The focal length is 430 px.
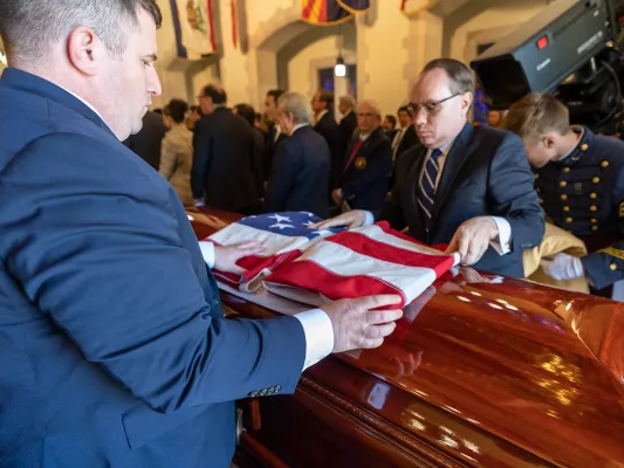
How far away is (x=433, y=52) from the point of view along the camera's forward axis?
286 inches

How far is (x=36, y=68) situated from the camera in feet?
2.33

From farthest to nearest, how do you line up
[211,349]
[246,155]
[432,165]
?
[246,155] → [432,165] → [211,349]

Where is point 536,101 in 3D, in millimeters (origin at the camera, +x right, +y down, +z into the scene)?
(985, -581, 1829)

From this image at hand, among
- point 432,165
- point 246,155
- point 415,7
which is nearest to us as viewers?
point 432,165

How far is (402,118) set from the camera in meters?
5.45

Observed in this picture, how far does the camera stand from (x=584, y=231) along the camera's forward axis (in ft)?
6.55

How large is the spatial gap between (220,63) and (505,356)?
11683mm

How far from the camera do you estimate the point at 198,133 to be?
12.8 feet

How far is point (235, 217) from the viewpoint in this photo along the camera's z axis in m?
1.99

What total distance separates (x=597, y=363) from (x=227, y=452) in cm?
78

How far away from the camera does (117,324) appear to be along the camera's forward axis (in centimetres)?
60

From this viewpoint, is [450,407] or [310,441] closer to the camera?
[450,407]

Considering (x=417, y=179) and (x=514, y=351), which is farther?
(x=417, y=179)

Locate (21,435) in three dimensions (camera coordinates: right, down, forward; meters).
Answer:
(-0.48, 0.34, 0.74)

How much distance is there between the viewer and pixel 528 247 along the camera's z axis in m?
1.43

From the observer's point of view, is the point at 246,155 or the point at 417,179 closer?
the point at 417,179

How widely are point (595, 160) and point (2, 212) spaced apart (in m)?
2.13

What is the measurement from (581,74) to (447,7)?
5.62m

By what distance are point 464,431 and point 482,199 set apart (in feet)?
3.48

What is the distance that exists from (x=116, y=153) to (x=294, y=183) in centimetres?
291

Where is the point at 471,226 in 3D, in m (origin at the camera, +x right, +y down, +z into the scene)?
(0.46, -0.02, 1.22)

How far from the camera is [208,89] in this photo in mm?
3990
